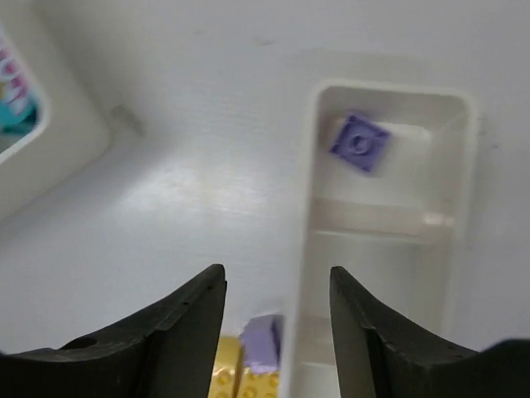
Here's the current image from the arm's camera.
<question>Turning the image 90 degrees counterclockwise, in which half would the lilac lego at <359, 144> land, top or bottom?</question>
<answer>Top.</answer>
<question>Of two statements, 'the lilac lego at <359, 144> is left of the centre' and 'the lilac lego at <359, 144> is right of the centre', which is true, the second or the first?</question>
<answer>The second.</answer>
